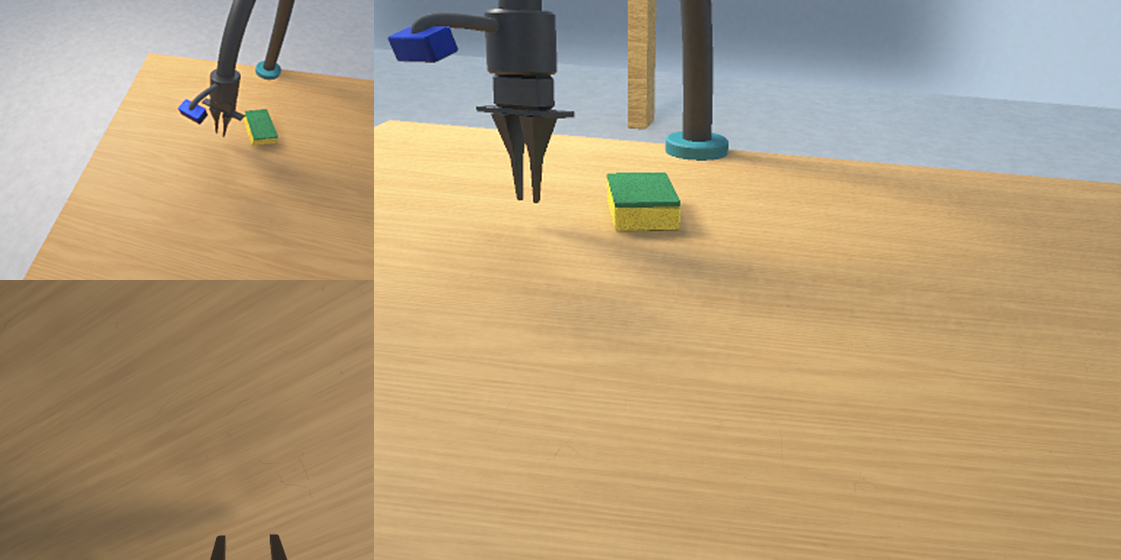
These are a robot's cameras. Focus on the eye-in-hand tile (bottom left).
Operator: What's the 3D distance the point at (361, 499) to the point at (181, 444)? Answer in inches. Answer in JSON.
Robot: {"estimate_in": 3.8}
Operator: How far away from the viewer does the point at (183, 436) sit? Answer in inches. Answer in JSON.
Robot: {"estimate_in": 7.7}
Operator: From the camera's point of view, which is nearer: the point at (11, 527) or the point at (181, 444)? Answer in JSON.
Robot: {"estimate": "point at (181, 444)"}
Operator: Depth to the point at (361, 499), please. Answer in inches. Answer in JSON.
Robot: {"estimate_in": 7.0}
